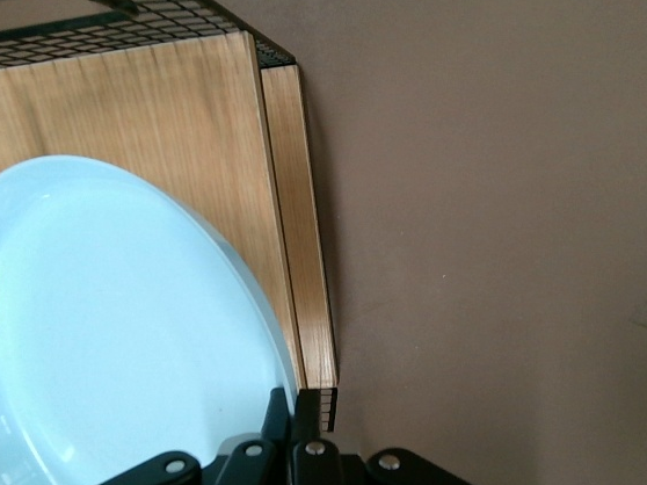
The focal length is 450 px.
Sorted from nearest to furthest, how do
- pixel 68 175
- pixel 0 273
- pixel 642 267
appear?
pixel 68 175
pixel 0 273
pixel 642 267

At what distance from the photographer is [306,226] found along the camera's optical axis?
380mm

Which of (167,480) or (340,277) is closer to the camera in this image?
(167,480)

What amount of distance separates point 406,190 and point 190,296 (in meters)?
0.25

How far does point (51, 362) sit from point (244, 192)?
0.401 ft

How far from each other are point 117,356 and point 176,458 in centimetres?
10.4

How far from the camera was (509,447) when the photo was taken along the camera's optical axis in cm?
44.9

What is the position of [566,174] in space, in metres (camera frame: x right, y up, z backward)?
(0.201, 0.056, -0.370)

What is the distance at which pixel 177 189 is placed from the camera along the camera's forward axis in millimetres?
231

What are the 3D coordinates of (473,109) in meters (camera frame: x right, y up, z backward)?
(0.122, 0.108, -0.363)

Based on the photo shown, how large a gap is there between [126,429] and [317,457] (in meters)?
0.13

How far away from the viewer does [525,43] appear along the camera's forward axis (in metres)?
0.35

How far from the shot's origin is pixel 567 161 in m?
0.37

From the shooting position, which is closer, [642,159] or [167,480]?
[167,480]

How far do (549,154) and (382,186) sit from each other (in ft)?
0.46

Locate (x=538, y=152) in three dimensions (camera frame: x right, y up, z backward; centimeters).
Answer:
(17.7, 7.4, -36.8)

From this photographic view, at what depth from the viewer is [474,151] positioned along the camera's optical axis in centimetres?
37.2

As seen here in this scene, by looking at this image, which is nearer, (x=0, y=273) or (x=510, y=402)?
(x=0, y=273)

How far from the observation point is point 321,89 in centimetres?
36.9

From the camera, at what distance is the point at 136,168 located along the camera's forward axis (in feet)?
0.76

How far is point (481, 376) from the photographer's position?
43.0 centimetres

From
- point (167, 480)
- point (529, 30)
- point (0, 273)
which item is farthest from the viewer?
point (529, 30)

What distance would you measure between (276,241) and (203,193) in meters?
0.04
